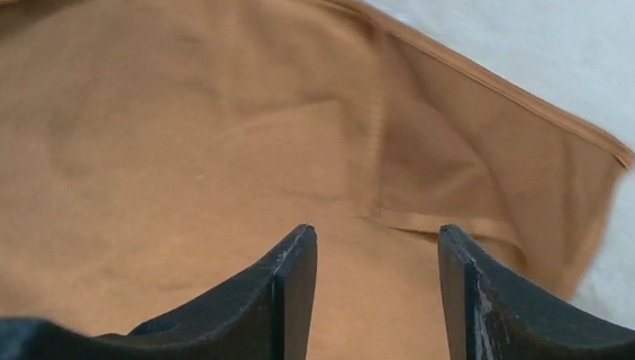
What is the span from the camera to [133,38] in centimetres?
27.6

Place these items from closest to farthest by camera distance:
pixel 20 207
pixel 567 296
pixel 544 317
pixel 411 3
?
pixel 544 317 < pixel 567 296 < pixel 411 3 < pixel 20 207

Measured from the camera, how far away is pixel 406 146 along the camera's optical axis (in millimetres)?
243

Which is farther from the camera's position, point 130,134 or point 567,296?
point 130,134

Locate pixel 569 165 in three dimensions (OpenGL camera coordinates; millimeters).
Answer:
(124, 7, -227)

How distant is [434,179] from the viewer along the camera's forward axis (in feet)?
0.781

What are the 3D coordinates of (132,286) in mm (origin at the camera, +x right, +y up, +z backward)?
(-92, -53, -258)

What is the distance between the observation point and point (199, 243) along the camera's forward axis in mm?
255

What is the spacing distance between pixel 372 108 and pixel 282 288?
158 millimetres

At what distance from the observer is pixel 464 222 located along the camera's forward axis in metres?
0.233

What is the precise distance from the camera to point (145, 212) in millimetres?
262

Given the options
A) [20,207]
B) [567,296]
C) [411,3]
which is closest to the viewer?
[567,296]

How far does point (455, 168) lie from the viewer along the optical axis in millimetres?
237

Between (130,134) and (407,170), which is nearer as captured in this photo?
(407,170)

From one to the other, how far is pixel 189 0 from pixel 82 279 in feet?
0.509

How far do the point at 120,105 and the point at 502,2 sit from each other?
207 millimetres

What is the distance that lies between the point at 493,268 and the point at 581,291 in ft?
0.496

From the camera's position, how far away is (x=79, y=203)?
0.882ft

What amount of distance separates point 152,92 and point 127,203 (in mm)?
59

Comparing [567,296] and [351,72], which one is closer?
[567,296]

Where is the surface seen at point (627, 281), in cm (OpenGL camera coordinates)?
(14.9, -4.9, -21.6)

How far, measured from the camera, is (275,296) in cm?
10.1
